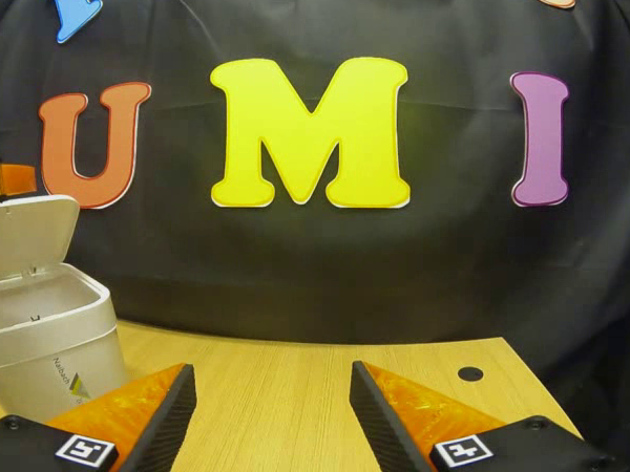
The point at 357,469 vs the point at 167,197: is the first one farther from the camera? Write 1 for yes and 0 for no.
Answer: 0
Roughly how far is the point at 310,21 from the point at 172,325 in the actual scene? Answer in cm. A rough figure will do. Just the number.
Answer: 84
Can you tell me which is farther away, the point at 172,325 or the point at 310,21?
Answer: point at 172,325
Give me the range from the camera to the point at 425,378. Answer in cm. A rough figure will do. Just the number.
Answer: 62
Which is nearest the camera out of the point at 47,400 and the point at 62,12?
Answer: point at 47,400
